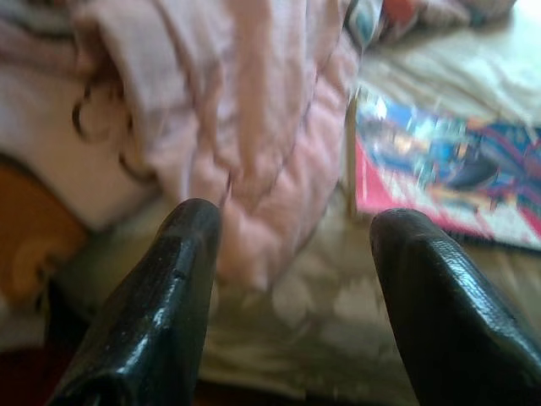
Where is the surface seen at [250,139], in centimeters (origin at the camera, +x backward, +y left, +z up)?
(-26.6, 1.7, 4.8)

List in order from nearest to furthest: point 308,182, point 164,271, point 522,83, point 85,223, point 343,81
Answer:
point 164,271
point 85,223
point 308,182
point 343,81
point 522,83

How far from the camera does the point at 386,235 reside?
0.093 m

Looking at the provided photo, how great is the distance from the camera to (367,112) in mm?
342

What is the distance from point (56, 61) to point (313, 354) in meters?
0.327

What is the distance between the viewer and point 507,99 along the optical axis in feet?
1.387

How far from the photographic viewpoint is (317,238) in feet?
0.882

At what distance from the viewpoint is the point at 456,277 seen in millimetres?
64

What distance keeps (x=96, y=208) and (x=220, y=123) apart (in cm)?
10.7

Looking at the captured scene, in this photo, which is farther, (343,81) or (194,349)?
(343,81)

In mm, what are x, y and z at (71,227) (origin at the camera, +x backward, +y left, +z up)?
(-220, 130, -17)

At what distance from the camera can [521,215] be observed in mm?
292

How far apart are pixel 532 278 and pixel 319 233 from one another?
17.7 cm

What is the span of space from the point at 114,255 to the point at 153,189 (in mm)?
63

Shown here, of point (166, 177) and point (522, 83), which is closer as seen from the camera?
point (166, 177)

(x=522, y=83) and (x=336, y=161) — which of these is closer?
(x=336, y=161)

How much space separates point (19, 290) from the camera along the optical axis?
8.55 inches

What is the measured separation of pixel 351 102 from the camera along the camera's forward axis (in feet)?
1.133

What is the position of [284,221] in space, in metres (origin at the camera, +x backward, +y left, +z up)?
(-0.251, -0.009, -0.015)

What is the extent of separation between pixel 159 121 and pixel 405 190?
0.202 meters

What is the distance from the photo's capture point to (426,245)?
0.240 ft

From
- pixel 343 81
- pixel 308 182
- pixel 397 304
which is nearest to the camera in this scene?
pixel 397 304

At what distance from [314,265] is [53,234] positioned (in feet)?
0.594
